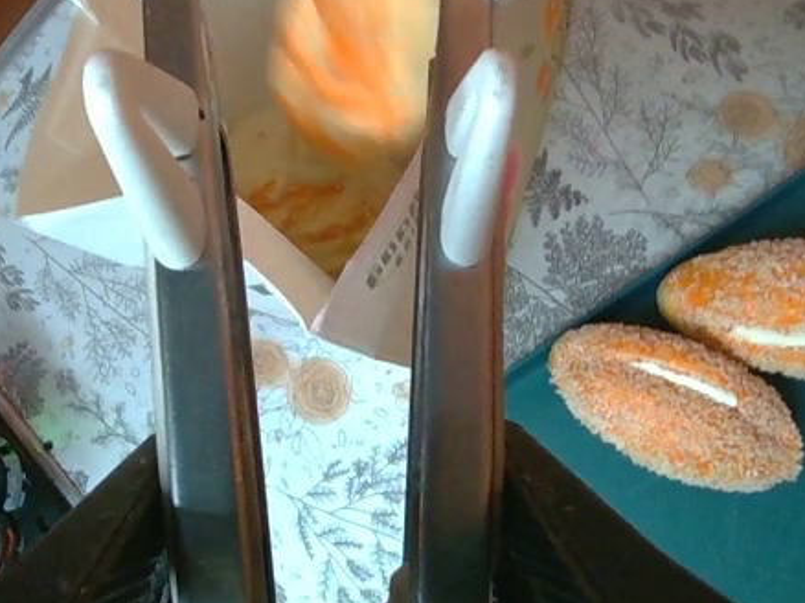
Would the crumb-coated roll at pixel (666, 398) survive a crop that discards the left half of the image? Answer: yes
If the crumb-coated roll were pushed to the right in the image, would it end up nearer the photo's centre? Answer: no
